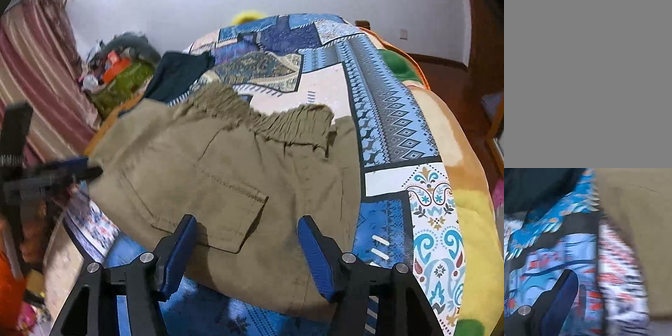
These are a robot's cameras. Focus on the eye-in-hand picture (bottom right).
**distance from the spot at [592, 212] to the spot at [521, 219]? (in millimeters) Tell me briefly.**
The straight-line distance between the spot at [592, 212] and the spot at [521, 219] is 215 millimeters.

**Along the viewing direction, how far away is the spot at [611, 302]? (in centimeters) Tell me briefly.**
Relative to the camera, the spot at [611, 302] sits at a depth of 13.1 centimeters.

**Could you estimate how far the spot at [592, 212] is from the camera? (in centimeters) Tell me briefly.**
Looking through the camera, the spot at [592, 212] is about 19.3 centimeters away.

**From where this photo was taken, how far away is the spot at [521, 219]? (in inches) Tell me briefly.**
From the viewpoint of this photo, the spot at [521, 219] is 14.0 inches away.

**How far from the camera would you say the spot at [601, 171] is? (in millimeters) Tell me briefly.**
The spot at [601, 171] sits 180 millimeters from the camera.

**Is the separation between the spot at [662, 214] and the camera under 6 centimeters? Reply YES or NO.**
NO

